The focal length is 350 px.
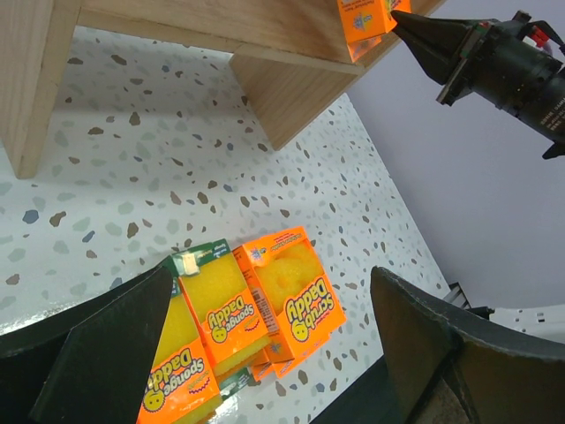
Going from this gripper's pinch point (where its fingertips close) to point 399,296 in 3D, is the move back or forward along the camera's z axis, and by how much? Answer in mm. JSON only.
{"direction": "back", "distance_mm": 38}

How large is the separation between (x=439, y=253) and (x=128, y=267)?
72.8 centimetres

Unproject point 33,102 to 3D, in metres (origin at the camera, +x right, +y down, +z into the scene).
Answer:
(-0.194, -0.085, 0.259)

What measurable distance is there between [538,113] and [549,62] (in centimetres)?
4.4

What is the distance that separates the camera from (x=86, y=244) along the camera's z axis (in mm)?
354

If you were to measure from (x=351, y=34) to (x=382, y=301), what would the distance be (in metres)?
0.315

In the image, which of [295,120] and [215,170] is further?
[295,120]

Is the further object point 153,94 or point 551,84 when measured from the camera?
point 153,94

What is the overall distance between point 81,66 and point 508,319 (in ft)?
2.261

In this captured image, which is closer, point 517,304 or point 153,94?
point 153,94

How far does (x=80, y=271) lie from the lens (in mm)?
340

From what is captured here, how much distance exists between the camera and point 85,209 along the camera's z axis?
0.368 m

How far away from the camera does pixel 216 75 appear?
611 millimetres

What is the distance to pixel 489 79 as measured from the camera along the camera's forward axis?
1.068 feet

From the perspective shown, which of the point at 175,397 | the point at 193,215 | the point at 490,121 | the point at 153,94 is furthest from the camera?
the point at 490,121

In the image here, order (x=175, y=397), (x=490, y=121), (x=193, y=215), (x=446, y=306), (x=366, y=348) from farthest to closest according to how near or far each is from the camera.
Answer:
(x=490, y=121) > (x=366, y=348) > (x=193, y=215) > (x=175, y=397) > (x=446, y=306)

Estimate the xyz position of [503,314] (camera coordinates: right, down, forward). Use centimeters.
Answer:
(32.3, 15.0, 51.1)

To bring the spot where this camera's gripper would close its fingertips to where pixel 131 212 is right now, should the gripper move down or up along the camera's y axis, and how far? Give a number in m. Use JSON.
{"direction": "up", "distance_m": 0.027}

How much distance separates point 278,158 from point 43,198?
36.7cm

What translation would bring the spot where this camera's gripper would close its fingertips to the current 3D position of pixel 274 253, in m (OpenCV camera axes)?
(-0.007, 0.021, 0.249)

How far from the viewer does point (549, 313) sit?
1.550 ft

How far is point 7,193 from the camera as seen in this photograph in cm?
32.9

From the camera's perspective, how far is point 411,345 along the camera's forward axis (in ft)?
0.329

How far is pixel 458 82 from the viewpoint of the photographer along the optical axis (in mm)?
329

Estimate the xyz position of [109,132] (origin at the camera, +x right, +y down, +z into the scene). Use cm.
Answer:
(-22.3, -10.2, 42.7)

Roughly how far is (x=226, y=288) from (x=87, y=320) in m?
0.279

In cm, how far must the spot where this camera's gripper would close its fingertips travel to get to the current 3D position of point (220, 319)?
21.6
